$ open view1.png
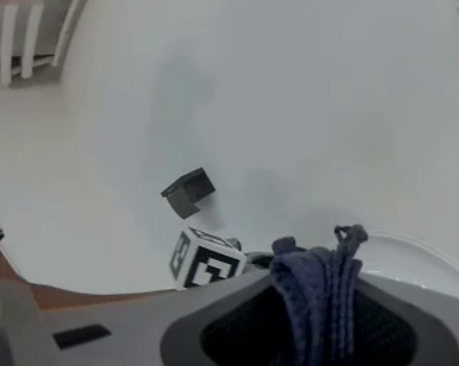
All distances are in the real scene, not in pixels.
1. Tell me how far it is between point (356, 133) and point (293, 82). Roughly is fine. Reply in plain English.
22 cm
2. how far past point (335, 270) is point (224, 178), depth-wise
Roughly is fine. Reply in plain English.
Roughly 69 cm farther from the camera.
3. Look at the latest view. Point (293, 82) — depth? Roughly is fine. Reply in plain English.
About 51 cm from the camera.
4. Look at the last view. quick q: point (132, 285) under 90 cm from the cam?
no
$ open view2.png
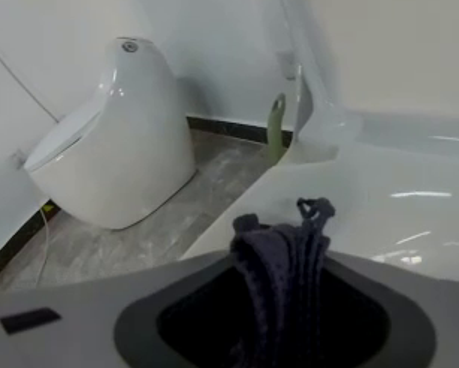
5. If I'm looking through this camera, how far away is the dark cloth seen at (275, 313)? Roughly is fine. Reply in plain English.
Approximately 9 cm.
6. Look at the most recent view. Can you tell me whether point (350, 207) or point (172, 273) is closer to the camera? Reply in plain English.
It's point (172, 273).
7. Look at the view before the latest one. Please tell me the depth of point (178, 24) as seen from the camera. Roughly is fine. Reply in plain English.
Depth: 70 cm.
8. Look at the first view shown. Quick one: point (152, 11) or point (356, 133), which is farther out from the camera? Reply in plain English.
Point (152, 11) is deeper.
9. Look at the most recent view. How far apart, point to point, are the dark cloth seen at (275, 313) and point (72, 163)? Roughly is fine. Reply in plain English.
About 79 cm.
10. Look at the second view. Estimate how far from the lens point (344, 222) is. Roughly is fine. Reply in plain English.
I'd estimate 14 cm.
